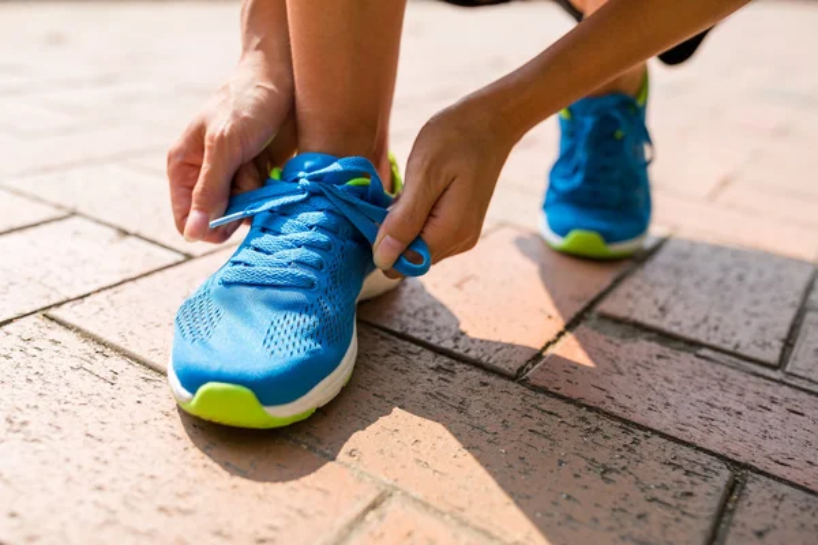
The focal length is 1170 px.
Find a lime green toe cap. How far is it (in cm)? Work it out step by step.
Pixel: (235, 408)
Edge pixels: (180, 402), (308, 416)
Apparent span = √((308 − 180)² + (416 − 402)²) = 129 px
Actual span ≈ 6.4 cm
Distance = focal length × actual span ÷ apparent span = 1170 × 6.4 ÷ 129 = 58.0 cm
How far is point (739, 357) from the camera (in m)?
0.739
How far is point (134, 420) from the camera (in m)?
0.601
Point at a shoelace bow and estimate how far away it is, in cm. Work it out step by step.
Pixel: (306, 225)
Edge pixels: (210, 225), (385, 209)
Apparent span = √((385 − 210)² + (225 − 209)²) = 176 px
Actual span ≈ 10.1 cm
Distance = focal length × actual span ÷ apparent span = 1170 × 10.1 ÷ 176 = 67.1 cm
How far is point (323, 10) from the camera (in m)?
0.684
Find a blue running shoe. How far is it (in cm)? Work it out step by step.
Pixel: (285, 296)
Edge pixels: (217, 421), (361, 160)
Apparent span = √((361 − 217)² + (421 − 160)²) = 298 px
Actual span ≈ 16.4 cm
Distance = focal length × actual span ÷ apparent span = 1170 × 16.4 ÷ 298 = 64.4 cm
